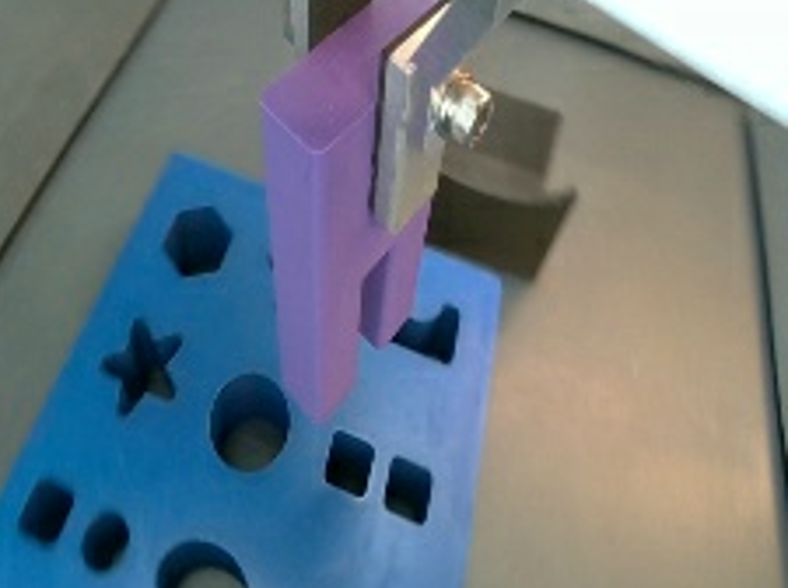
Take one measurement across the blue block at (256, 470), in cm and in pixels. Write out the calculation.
Physical size: about 22.6 cm
Edges: (53, 393), (468, 551)
Size in pixels = sqrt((468 - 53)^2 + (551 - 393)^2) = 444 px
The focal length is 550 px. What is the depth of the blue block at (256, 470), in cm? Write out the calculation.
Distance from the camera = focal length * physical size / size in pixels = 550 * 22.6 / 444 = 28.0 cm
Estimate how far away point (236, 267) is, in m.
0.334
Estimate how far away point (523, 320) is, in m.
0.389
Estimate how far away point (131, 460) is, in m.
0.281
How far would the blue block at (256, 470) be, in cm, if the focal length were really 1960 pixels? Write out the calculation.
Distance from the camera = focal length * physical size / size in pixels = 1960 * 22.6 / 444 = 99.8 cm
